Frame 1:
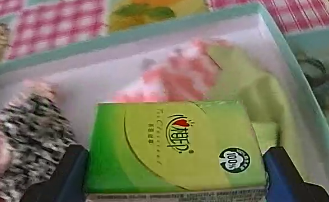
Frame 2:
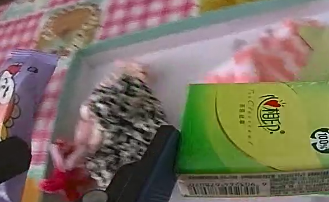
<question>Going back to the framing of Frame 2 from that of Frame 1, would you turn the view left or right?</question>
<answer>left</answer>
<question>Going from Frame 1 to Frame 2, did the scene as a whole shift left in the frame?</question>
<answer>no</answer>
